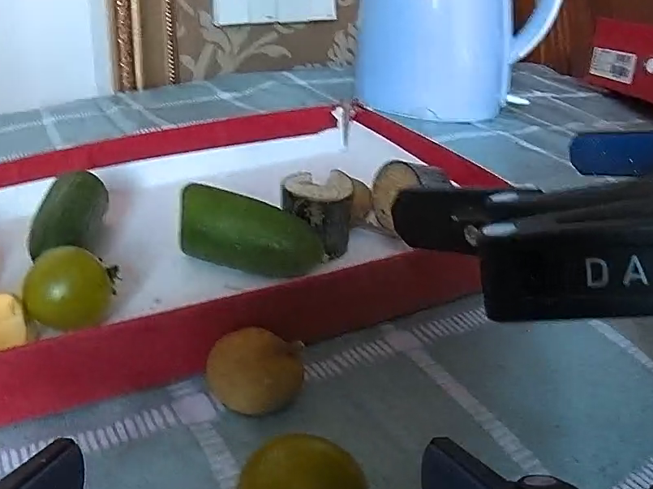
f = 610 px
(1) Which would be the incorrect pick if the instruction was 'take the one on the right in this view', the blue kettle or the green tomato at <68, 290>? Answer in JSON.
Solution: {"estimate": "the green tomato"}
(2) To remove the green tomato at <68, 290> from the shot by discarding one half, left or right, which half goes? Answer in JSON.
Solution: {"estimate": "left"}
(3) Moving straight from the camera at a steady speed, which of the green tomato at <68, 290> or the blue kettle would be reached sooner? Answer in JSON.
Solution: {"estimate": "the green tomato"}
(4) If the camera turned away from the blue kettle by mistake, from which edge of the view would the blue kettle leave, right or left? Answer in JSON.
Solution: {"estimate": "right"}
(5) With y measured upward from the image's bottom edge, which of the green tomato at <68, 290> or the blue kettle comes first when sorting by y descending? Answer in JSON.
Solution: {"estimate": "the blue kettle"}
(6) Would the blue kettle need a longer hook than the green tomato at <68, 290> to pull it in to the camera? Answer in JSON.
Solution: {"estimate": "yes"}
